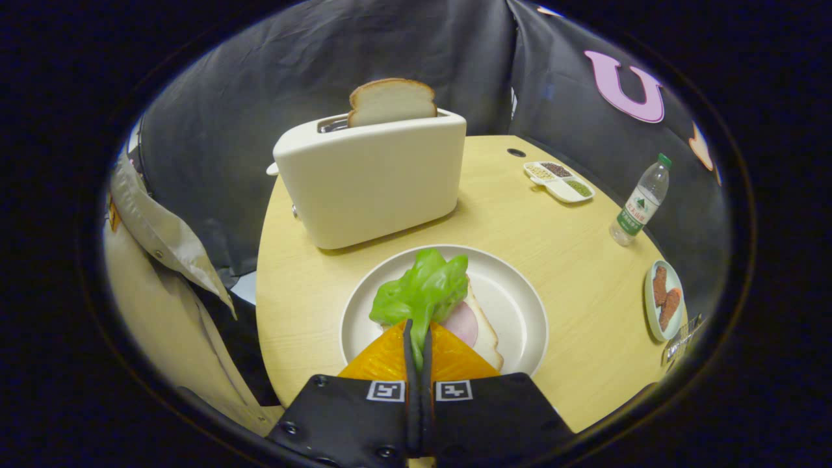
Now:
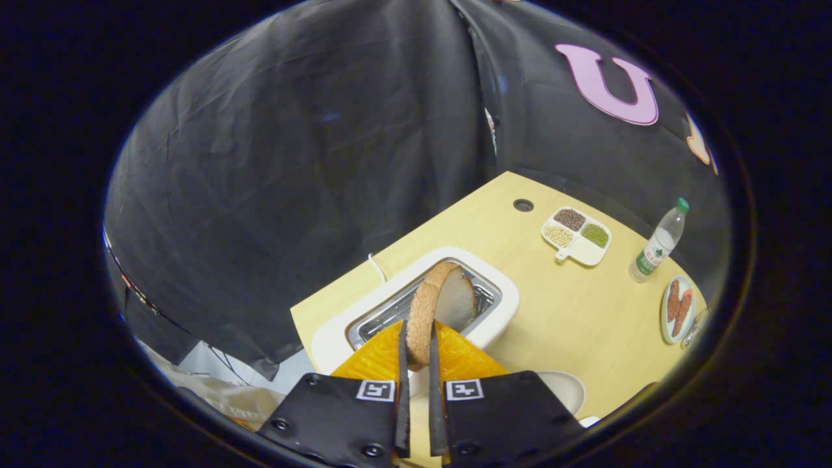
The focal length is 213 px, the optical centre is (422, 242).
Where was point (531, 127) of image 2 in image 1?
[545, 104]
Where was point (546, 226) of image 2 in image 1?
[530, 164]
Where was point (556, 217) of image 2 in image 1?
[543, 164]
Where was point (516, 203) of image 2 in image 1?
[510, 150]
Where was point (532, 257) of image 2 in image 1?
[507, 179]
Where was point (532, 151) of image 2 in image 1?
[542, 125]
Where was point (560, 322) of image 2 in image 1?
[520, 227]
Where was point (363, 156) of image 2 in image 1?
hidden
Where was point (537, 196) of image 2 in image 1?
[533, 153]
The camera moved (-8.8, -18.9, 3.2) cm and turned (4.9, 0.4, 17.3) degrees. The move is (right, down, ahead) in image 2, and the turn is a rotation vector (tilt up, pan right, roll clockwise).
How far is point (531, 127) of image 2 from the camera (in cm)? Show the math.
In image 1: (545, 104)
Lens distortion: too large to triangulate
Depth ≈ 49.7 cm
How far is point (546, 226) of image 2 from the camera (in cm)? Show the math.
In image 1: (530, 164)
Lens distortion: too large to triangulate
Depth ≈ 39.7 cm
